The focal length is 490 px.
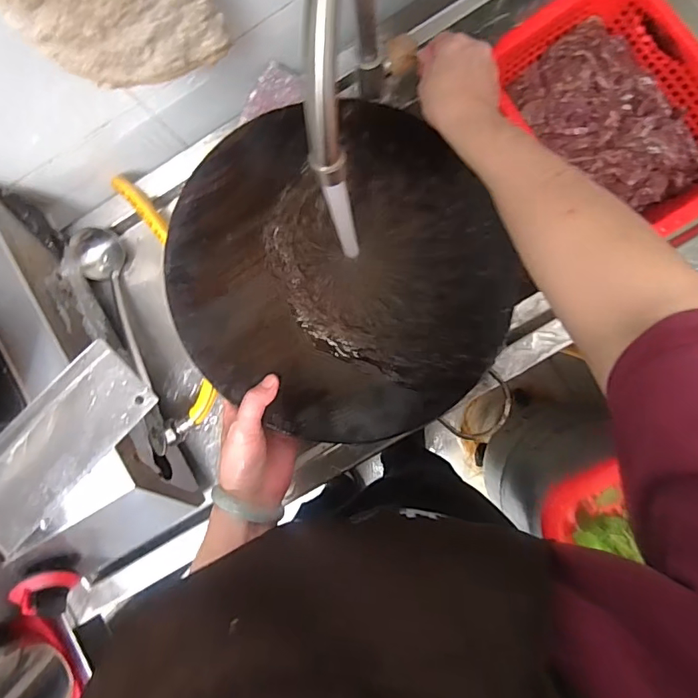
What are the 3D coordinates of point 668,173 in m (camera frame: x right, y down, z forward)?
(0.347, -0.195, 0.532)

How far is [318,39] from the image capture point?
23.3cm

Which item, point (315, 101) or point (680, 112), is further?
point (680, 112)

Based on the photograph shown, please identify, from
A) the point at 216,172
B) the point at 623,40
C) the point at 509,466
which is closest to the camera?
the point at 216,172

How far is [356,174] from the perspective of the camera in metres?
0.465

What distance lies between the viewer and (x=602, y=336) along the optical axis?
0.299 meters

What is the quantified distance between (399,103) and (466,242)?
170 mm

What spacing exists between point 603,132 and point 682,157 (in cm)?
8.7

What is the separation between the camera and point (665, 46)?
500 millimetres

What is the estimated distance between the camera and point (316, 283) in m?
0.456

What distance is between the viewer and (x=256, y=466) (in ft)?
1.389

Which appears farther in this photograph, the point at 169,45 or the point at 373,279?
the point at 373,279

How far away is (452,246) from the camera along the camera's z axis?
0.470 metres

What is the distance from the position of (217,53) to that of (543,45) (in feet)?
1.306

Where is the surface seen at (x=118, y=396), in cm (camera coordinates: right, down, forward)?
(-20.5, 4.0, 42.4)

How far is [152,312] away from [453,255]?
339mm

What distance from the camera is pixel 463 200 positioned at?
47.2 centimetres

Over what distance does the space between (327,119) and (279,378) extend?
0.240 metres

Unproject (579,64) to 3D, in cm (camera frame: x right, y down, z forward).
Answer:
(25.6, -31.9, 52.7)

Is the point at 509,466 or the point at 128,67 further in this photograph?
the point at 509,466

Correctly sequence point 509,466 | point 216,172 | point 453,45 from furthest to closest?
point 509,466 > point 216,172 > point 453,45

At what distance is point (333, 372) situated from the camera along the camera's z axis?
1.488ft

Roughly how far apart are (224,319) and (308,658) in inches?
11.25
